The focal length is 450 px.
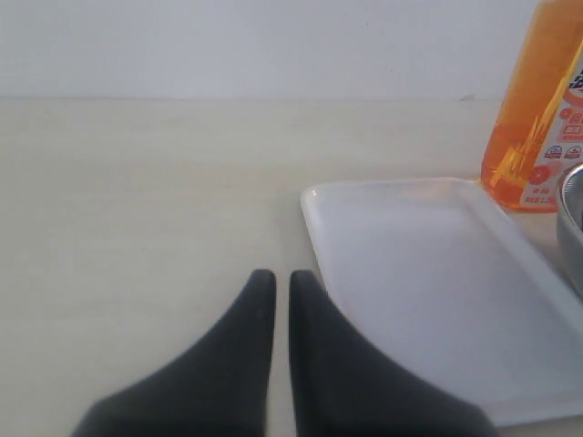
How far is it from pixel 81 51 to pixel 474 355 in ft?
1.861

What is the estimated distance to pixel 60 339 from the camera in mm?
299

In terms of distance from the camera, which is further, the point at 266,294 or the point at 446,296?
the point at 446,296

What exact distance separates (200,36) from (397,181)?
0.323 metres

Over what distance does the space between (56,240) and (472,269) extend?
0.347m

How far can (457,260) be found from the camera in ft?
1.230

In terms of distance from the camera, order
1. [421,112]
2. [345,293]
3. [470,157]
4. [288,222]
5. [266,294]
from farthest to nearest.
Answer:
1. [421,112]
2. [470,157]
3. [288,222]
4. [345,293]
5. [266,294]

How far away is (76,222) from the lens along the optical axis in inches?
15.89

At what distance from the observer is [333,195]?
17.91 inches

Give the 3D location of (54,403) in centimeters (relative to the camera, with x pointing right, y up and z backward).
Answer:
(-13.6, -11.8, -26.1)

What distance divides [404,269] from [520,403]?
0.123m

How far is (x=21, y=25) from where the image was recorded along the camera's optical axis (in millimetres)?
558

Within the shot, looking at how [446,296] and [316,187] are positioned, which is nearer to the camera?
[446,296]

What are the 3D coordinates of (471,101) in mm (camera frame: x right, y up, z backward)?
(281, 150, -697)

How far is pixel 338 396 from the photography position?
0.197 ft

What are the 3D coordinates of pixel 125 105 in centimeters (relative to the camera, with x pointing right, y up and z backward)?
(-22.8, 13.0, -62.6)

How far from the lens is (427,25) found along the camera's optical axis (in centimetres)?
62.0

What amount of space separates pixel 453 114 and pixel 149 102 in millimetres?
436

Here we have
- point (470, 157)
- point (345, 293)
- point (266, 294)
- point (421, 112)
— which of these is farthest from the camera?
point (421, 112)

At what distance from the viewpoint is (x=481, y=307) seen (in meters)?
0.333

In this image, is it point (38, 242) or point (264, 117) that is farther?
point (264, 117)

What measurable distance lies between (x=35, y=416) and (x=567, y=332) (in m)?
0.342

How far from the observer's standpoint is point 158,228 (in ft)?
1.311
